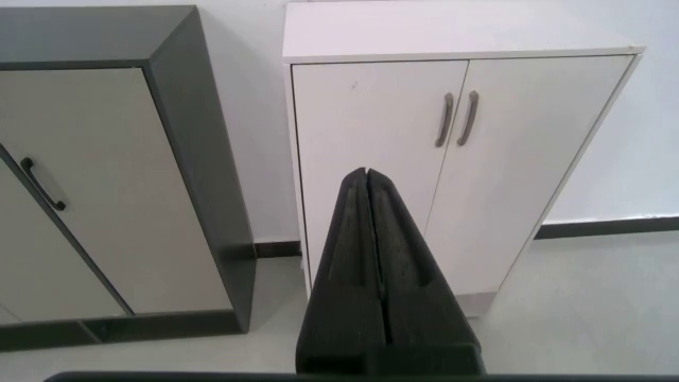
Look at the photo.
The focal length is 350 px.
The spot at (547, 176) lies at roughly 0.65 m from the camera.
Of the spot at (171, 19) and the spot at (260, 96), the more remote from the camera is the spot at (260, 96).
The segment joining the spot at (260, 96) and the spot at (499, 98) has a length of 0.50 m.
The camera sees the spot at (221, 196) at a depth of 0.78 m.
